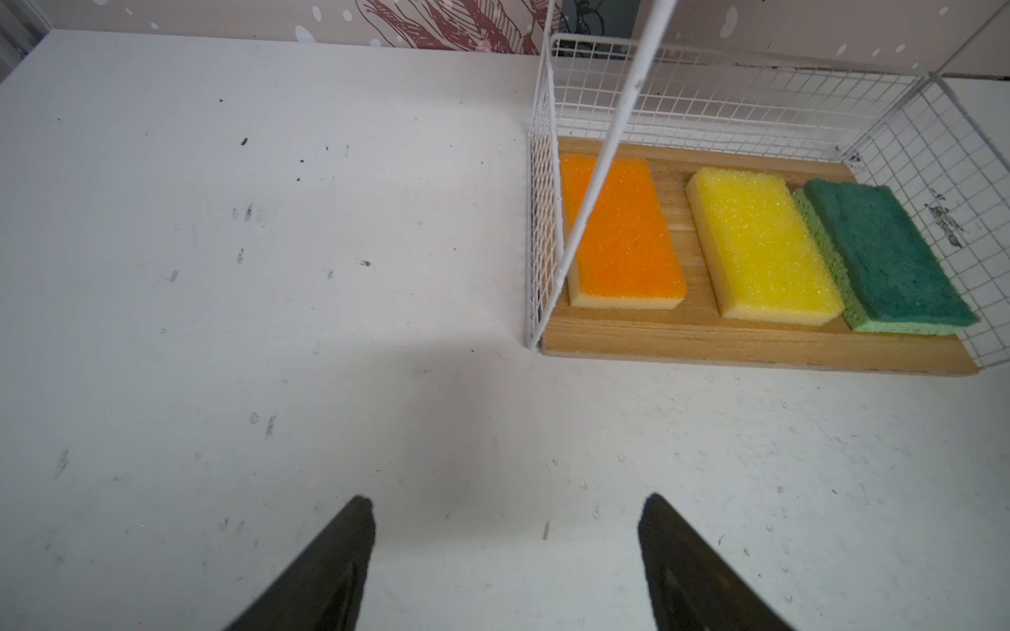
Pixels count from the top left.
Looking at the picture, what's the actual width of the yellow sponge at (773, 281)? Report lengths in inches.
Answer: Approximately 3 inches
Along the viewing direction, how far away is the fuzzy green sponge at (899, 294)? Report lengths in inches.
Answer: Approximately 9 inches
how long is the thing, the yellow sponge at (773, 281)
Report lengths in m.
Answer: Approximately 0.12 meters
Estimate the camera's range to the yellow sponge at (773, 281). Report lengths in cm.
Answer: Approximately 23 centimeters
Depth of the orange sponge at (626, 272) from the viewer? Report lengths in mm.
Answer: Approximately 223 millimeters
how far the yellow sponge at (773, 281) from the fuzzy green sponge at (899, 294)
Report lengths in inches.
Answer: Approximately 3 inches
